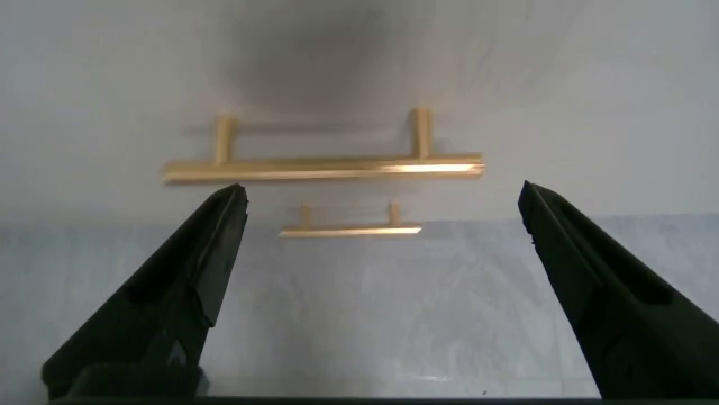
nearer the camera? point (410, 261) or point (294, 107)
Reply in plain English.
Depth-wise, of point (410, 261) and point (294, 107), the nearer is point (294, 107).

nearer the camera? point (653, 254) or point (305, 142)
Reply in plain English.
Depth-wise, of point (653, 254) and point (305, 142), the nearer is point (305, 142).

Find the distance between point (39, 258) and the camera. Reply in plain English.
Point (39, 258) is at a depth of 62.5 centimeters.

